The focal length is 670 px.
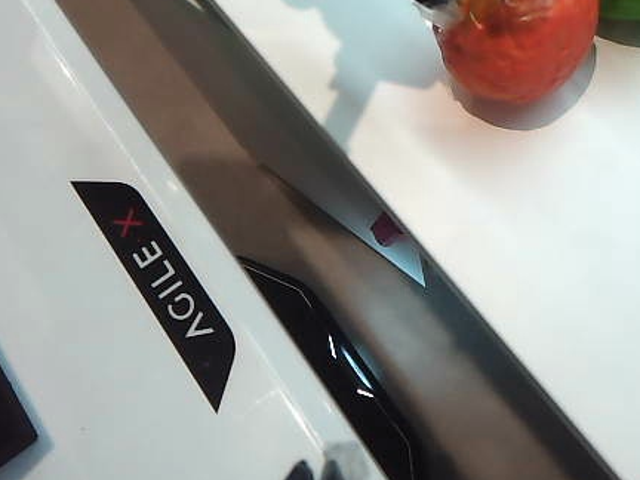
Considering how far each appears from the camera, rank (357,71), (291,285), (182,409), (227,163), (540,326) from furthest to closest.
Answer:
(227,163) → (291,285) → (357,71) → (182,409) → (540,326)

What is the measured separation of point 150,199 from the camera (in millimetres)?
372

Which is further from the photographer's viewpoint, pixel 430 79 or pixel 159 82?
pixel 159 82

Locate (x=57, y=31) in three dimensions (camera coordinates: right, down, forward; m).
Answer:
(-0.156, -0.124, 0.415)

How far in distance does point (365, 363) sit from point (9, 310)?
763mm

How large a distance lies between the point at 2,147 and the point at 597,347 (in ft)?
1.09

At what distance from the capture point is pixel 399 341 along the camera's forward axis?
1103mm

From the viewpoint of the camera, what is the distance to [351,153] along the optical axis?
0.35 m

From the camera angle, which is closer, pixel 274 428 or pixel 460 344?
pixel 274 428

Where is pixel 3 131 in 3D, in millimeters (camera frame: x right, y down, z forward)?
(-177, -62, 397)

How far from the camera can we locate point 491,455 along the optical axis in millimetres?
1030

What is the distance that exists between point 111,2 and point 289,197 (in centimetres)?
57.2

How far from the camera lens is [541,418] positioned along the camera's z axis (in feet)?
3.37

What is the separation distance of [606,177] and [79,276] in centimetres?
27.4

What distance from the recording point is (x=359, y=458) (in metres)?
0.32

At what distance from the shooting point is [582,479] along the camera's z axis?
996mm

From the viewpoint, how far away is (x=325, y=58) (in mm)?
369

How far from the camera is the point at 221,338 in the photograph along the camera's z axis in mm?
343

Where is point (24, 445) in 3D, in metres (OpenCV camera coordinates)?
(-0.137, 0.096, 0.336)

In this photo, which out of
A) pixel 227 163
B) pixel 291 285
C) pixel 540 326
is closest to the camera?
pixel 540 326

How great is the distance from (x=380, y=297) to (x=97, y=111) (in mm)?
789

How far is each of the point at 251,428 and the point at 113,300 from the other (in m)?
0.10

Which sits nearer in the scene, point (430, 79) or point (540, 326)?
point (540, 326)
